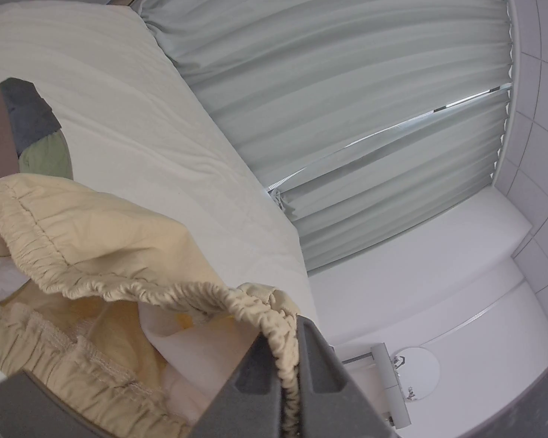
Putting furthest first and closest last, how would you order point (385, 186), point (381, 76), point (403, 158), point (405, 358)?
point (405, 358) > point (385, 186) > point (403, 158) > point (381, 76)

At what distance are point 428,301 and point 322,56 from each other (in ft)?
8.03

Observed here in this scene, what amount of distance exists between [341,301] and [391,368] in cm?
94.2

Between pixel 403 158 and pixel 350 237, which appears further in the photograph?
pixel 350 237

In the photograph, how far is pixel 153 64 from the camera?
0.60 metres

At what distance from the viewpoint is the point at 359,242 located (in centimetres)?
198.1

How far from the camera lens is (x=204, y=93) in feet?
3.03

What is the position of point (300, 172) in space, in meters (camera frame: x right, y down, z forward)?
(0.187, -0.339, 1.374)

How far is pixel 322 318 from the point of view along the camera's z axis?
6.493ft

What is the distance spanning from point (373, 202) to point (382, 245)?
717 mm

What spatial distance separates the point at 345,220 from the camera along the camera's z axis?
1789 mm

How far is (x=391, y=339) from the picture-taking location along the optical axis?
6.305 feet

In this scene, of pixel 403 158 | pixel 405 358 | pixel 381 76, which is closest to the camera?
pixel 381 76

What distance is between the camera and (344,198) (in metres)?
1.56

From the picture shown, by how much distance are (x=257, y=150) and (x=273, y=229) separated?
0.53m

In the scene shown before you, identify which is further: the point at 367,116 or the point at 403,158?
the point at 403,158

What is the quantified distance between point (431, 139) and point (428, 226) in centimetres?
116.1

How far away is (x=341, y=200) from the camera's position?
157.3 centimetres

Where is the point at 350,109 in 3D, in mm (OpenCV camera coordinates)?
(469, -686, 1051)

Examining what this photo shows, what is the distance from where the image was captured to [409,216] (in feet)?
5.85

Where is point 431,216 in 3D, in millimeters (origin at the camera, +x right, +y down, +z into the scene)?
(1821, -34, 1834)

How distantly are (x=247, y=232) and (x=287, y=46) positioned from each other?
3.203 ft

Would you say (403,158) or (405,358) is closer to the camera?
(403,158)
